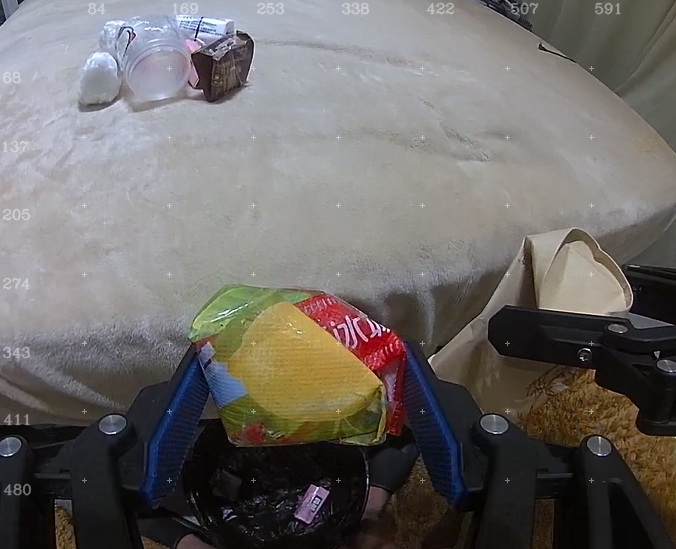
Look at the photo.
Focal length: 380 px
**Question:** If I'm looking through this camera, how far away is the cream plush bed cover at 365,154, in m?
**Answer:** about 0.313 m

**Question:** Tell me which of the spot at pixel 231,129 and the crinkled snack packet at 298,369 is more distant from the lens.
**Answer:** the spot at pixel 231,129

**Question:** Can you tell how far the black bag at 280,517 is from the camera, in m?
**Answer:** about 0.506 m

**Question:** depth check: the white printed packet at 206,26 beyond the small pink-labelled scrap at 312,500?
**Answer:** no

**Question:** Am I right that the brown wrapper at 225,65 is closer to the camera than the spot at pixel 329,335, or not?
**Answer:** no

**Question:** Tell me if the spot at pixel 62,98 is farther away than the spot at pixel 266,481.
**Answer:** no

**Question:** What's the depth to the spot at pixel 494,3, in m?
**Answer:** about 1.268 m

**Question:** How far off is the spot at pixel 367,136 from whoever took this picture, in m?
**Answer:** about 0.328 m

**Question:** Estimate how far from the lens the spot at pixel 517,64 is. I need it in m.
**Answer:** about 0.590 m

